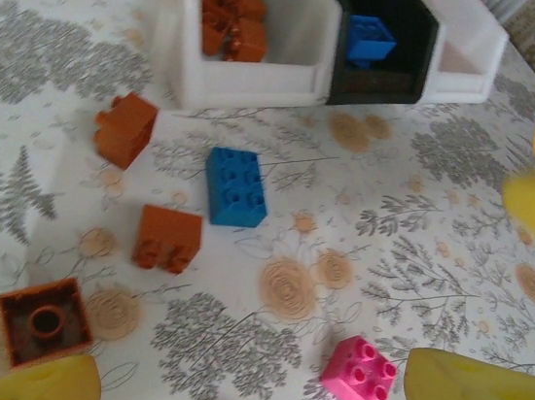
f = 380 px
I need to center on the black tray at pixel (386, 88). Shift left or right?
right

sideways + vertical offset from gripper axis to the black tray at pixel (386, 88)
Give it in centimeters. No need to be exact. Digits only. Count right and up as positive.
[12, 4]

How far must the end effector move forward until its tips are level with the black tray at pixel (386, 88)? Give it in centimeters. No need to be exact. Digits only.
28

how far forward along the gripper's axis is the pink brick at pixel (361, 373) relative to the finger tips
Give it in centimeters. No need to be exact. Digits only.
8

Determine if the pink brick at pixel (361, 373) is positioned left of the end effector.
No

